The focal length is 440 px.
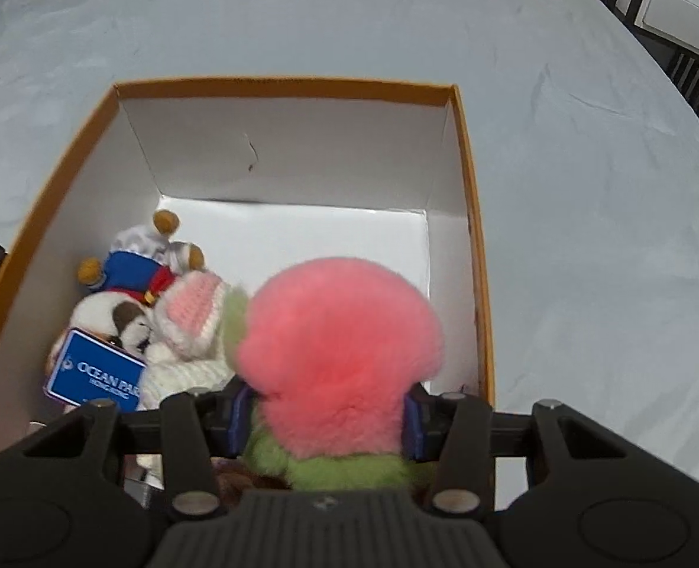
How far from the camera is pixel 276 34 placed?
524 millimetres

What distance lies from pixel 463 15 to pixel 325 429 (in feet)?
2.327

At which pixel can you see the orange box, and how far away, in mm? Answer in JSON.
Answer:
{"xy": [469, 203], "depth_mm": 197}

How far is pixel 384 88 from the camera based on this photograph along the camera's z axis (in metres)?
0.233

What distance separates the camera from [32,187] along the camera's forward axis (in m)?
0.355

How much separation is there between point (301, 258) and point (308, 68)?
0.942ft

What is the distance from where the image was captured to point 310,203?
1.062 feet

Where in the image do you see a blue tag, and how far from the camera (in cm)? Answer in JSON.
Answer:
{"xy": [95, 371], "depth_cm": 19.7}

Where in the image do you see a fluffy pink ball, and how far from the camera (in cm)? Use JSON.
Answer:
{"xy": [342, 345], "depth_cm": 12.1}

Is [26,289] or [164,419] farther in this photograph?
[26,289]

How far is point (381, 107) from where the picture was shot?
0.245 meters

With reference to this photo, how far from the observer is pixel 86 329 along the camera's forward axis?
0.665 ft

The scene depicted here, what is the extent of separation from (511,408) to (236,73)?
448 mm

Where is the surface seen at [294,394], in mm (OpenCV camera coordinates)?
(-15, 30, 118)

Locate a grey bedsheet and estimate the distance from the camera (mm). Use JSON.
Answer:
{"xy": [600, 180], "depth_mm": 401}

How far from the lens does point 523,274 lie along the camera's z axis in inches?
12.85

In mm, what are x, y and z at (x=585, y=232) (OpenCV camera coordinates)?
(211, -45, 356)

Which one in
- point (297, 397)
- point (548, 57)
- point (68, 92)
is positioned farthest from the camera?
point (548, 57)

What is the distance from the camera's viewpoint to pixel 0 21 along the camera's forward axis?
0.643 meters

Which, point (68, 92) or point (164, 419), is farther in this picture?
point (68, 92)

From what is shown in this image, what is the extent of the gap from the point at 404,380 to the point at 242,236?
224mm
